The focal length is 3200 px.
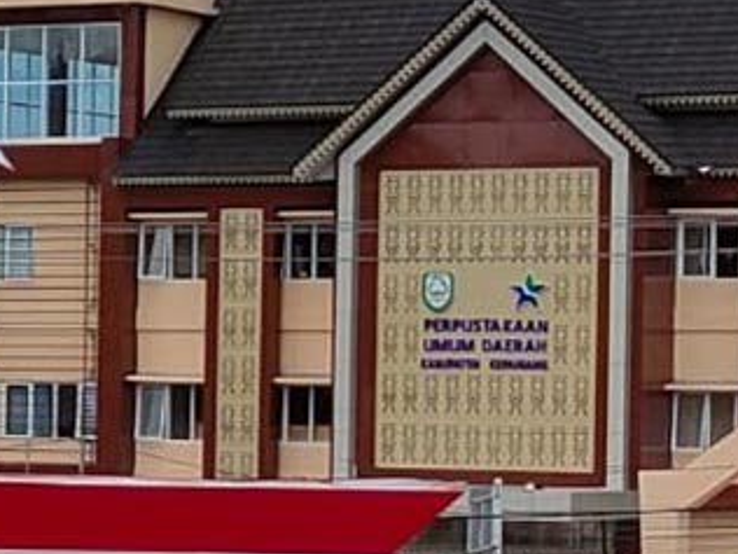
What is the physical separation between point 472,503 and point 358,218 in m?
6.98

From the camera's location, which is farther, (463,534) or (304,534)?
(463,534)

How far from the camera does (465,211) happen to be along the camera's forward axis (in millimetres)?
51998

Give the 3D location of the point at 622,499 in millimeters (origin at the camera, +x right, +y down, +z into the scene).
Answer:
(4017, 3518, 50794)

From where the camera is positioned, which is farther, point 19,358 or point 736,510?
point 19,358

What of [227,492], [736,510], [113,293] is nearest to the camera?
[227,492]

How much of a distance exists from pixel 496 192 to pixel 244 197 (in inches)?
197

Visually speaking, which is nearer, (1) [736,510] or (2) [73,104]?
(1) [736,510]

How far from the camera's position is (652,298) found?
169 feet

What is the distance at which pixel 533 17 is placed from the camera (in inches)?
2008

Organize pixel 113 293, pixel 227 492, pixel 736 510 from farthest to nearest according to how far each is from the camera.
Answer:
pixel 113 293 > pixel 736 510 > pixel 227 492

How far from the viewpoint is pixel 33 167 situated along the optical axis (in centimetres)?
5649

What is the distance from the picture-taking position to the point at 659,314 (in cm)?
5156

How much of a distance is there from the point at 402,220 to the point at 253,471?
532 cm

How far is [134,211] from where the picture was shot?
55711mm

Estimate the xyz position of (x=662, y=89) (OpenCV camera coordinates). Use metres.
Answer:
(4.73, -3.01, 51.63)

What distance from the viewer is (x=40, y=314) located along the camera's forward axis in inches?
2243

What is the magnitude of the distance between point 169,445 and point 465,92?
8.96m

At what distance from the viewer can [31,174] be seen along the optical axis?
56641 millimetres

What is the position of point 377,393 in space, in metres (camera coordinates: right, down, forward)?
(0.14, 1.94, 53.18)

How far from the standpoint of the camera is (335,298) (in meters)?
53.7

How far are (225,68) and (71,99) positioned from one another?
9.53 ft

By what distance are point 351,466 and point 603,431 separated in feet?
15.2
